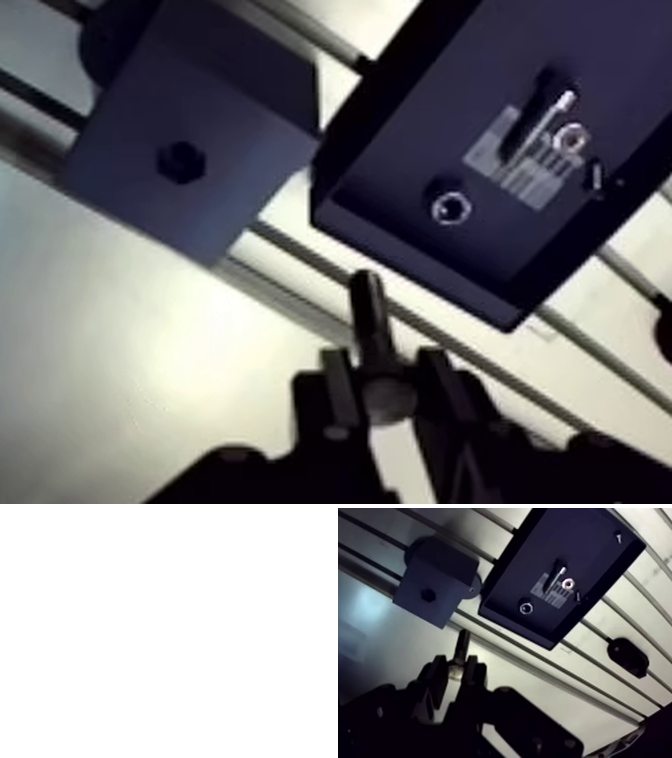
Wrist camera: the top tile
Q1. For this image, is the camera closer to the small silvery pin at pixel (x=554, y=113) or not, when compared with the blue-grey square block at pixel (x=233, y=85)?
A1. Nope.

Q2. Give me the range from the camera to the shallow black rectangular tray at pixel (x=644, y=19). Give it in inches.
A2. 12.4 inches.

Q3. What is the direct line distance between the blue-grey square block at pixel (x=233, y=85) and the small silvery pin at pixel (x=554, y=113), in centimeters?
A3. 14.7 centimeters.

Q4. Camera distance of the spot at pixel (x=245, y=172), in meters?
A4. 0.287 meters.

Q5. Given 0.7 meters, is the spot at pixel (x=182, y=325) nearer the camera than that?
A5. Yep.

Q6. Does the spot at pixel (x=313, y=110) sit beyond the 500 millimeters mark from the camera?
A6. Nope.

